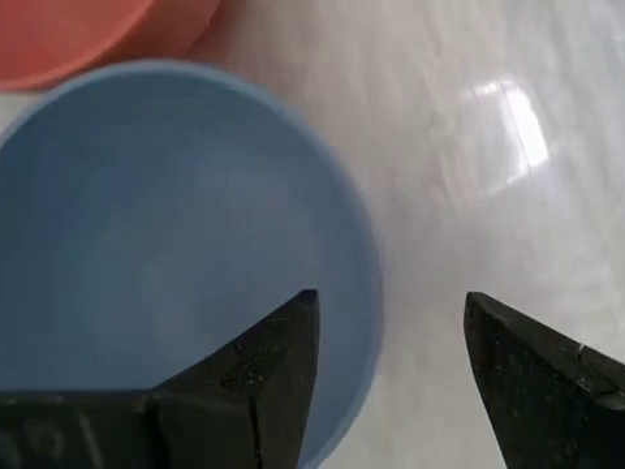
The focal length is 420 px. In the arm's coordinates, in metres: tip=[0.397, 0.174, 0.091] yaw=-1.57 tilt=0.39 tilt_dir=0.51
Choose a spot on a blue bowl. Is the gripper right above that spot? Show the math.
Blue bowl: pixel (160, 210)
Where the gripper would land: (414, 273)
Error right in the image ≈ -0.111 m
Error up in the image ≈ 0.029 m
Image right, in the arm's axes = (cos(yaw), sin(yaw)) = (cos(-1.57), sin(-1.57)) = (0.001, -1.000)
Image up, in the arm's axes = (-sin(yaw), cos(yaw)) = (1.000, 0.001)
Move = error right × image right + error up × image up = -0.111 × (0.001, -1.000) + 0.029 × (1.000, 0.001) = (0.029, 0.111) m
New position = tip + move = (0.397, 0.174) + (0.029, 0.111) = (0.426, 0.285) m
Distance to move = √(0.029² + 0.111²) = 0.115 m
Lined up (within 0.02 m)? 0.115 ≥ 0.02, so no
